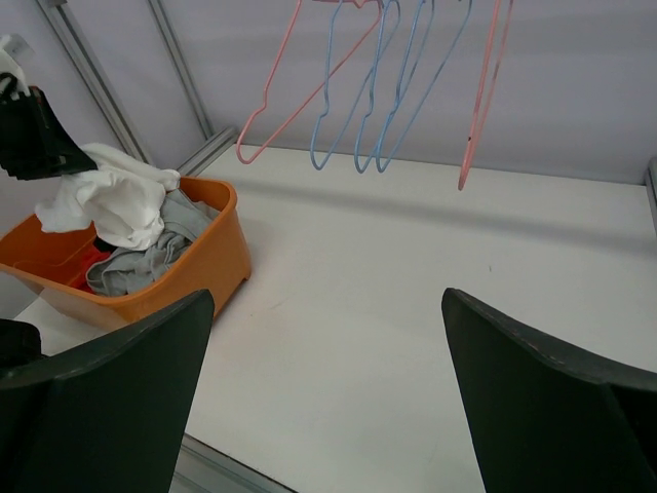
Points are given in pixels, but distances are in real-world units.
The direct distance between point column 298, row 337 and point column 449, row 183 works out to 46.6 cm.
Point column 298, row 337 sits 62.7 cm from the camera.
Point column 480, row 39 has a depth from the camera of 72.5 cm.
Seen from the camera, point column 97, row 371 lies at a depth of 7.8 cm.
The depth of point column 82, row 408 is 7.4 cm.
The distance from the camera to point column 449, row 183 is 84.7 cm.
